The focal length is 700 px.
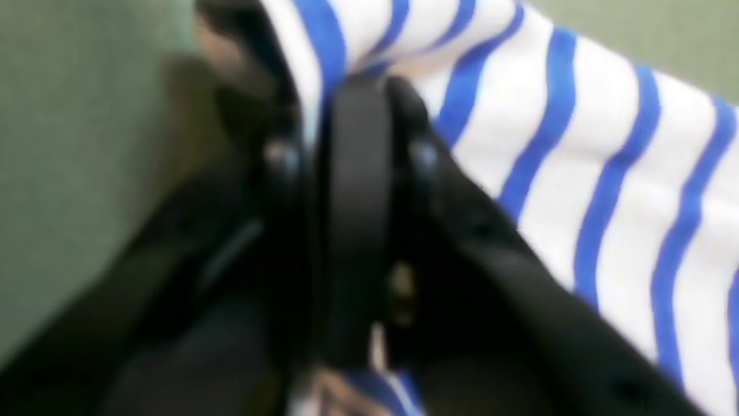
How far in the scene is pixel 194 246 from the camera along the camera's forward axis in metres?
0.08

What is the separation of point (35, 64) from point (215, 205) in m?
0.08

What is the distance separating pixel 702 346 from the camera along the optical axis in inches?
5.95

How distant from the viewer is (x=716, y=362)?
0.15 meters

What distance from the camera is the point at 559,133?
0.14m

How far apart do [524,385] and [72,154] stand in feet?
0.36

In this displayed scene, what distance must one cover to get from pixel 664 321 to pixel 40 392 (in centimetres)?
12.6

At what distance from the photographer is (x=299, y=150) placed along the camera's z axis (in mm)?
102

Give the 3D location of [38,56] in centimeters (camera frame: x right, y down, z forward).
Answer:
(-7.2, -3.3, 14.5)

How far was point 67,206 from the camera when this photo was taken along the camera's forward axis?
0.14m

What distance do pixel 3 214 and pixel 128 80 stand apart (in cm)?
3.8

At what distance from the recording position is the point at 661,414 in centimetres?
6.4

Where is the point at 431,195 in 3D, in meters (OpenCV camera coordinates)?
(0.008, -0.002, 0.094)

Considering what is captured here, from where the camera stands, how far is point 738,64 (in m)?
0.17

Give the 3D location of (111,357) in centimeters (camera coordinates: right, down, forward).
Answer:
(-2.4, 1.4, 6.4)

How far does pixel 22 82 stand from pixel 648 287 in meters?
0.14

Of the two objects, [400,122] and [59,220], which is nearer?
[400,122]

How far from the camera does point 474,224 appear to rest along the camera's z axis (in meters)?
0.09

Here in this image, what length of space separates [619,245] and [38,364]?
118 millimetres
